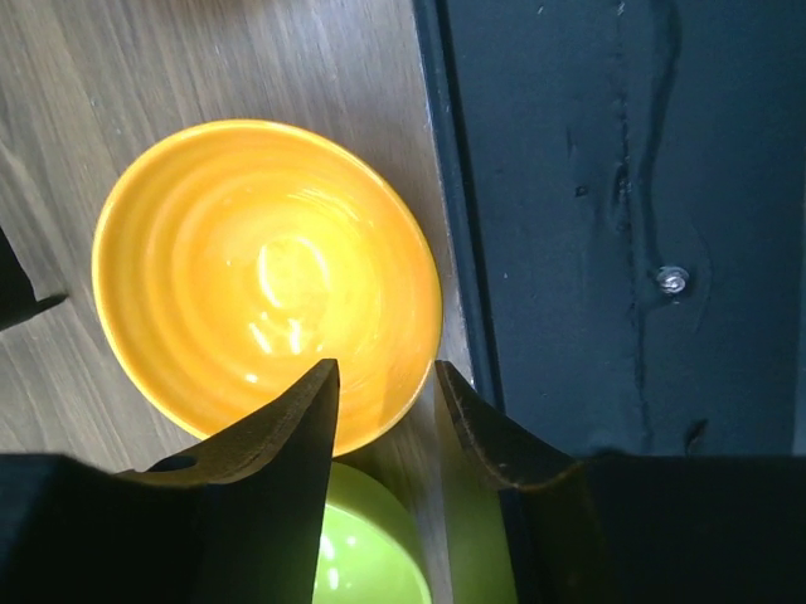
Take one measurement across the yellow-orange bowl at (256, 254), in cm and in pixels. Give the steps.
True size ≈ 12.4 cm
Edges: (92, 260), (441, 306)
Size in pixels = √((441 − 92)² + (306 − 260)²) = 352 px
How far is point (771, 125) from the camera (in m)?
0.178
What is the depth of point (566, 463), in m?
0.074
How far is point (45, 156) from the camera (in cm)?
21.5
